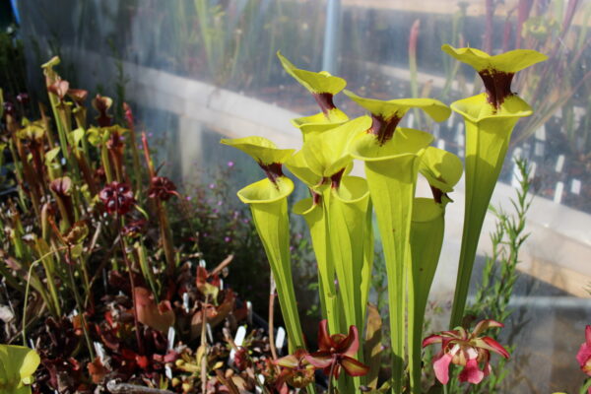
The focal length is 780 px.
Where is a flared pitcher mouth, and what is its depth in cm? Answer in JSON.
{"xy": [391, 146], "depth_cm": 80.7}
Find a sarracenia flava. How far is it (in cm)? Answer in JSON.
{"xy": [381, 196], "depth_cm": 81.3}
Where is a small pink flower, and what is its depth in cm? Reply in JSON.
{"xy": [465, 352], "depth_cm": 80.8}
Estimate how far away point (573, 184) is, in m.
1.127
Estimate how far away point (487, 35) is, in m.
1.174
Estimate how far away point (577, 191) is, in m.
1.123
